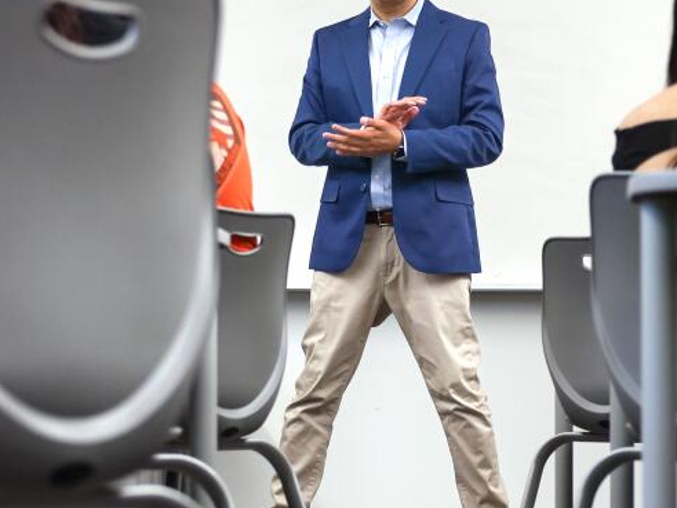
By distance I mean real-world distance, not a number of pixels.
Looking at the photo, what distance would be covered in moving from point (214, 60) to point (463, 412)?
317cm

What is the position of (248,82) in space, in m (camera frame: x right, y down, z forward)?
(-0.27, -0.53, 5.10)

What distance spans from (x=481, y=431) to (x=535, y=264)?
854 millimetres

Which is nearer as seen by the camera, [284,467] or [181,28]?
[181,28]

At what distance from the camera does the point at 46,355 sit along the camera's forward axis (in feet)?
3.76

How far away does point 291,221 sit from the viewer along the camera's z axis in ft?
10.2

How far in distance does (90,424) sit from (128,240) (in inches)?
5.9

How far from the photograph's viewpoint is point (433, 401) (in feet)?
15.5

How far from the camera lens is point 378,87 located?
15.2 ft

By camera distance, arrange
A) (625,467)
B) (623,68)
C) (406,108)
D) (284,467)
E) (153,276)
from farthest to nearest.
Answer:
(623,68) > (406,108) > (284,467) > (625,467) > (153,276)

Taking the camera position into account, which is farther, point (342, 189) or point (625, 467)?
point (342, 189)

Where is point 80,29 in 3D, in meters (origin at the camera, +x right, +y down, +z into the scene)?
(-0.30, -0.26, 1.96)

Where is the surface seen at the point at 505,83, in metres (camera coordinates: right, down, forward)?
(0.51, -0.52, 5.08)

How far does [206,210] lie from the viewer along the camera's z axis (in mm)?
1290

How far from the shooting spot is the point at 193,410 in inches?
96.7

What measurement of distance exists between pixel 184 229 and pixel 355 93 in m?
3.30

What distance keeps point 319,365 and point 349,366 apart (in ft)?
0.30

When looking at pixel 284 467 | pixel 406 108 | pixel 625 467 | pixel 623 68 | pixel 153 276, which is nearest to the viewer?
pixel 153 276

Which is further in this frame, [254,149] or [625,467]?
[254,149]

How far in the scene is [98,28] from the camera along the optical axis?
1.89 m

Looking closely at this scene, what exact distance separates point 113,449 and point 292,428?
3.27 metres

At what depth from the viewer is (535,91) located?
200 inches

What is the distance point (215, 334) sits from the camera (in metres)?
2.81
